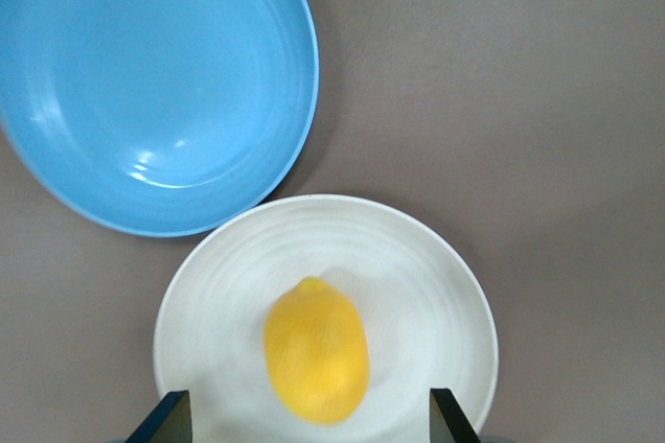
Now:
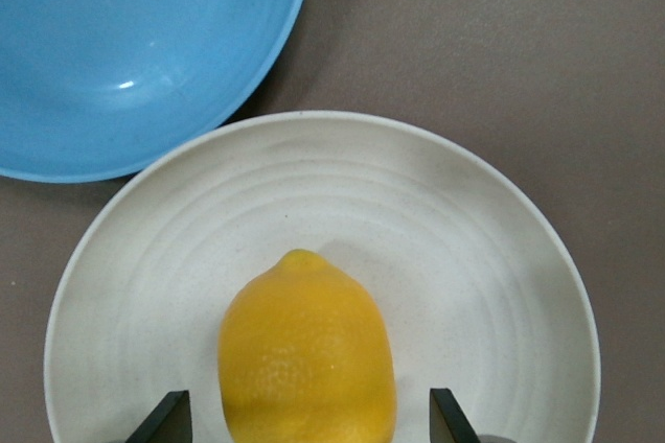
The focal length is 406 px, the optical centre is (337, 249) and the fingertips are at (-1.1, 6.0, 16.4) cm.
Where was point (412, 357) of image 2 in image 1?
[384, 340]
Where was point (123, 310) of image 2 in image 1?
[198, 312]
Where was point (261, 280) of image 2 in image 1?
[287, 296]
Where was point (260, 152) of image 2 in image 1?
[285, 213]
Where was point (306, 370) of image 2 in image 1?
[314, 351]
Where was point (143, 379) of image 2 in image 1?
[210, 353]
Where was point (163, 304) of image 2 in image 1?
[222, 308]
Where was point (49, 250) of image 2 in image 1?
[149, 274]
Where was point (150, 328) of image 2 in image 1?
[214, 323]
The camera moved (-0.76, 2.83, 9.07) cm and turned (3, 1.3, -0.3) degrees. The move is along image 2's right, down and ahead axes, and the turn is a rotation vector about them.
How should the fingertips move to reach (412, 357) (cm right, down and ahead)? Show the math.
Same point in image 1: (384, 340)
Lens distortion: small
With the camera's turn undone = (384, 340) rotated by (-3, -1.3, 0.3) degrees = (375, 363)
Shift in x = 375 − 412 = -37 px
Pixels from centre = 375 − 337 = 38 px
Depth = (focal length × move right − pixels from centre × move ahead) / shift = (406 × (-0.76) − 38 × 9.07) / (-37) = (-308.56 − 344.66) / (-37) = -653.22 / (-37) = 17.7 cm
Right of the camera = (x − centre x) × depth / focal length = (412 − 337) × 17.7 / 406 = 3.3 cm
Down from the camera = (y − centre y) × depth / focal length = (357 − 249) × 17.7 / 406 = 4.7 cm
From the fingertips = (right, down, depth) − fingertips = (3.3, 4.7, 17.7) − (-1.1, 6.0, 16.4) = (4.4, -1.3, 1.3) cm
Between the fingers? maybe
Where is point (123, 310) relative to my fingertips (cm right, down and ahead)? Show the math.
Same point in image 1: (198, 312)
Lens distortion: small
With the camera's turn undone = (198, 312) rotated by (-3, -1.3, 0.3) degrees = (186, 334)
Shift in x = 186 − 123 = 63 px
Pixels from centre = 186 − 337 = -151 px
Depth = (focal length × move right − pixels from centre × move ahead) / shift = (406 × (-0.76) − (-151) × 9.07) / 63 = (-308.56 − (-1369.57)) / 63 = 1061.01 / 63 = 16.8 cm
Right of the camera = (x − centre x) × depth / focal length = (123 − 337) × 16.8 / 406 = -8.9 cm
Down from the camera = (y − centre y) × depth / focal length = (310 − 249) × 16.8 / 406 = 2.5 cm
From the fingertips = (right, down, depth) − fingertips = (-8.9, 2.5, 16.8) − (-1.1, 6.0, 16.4) = (-7.8, -3.5, 0.4) cm
Between the fingers? no
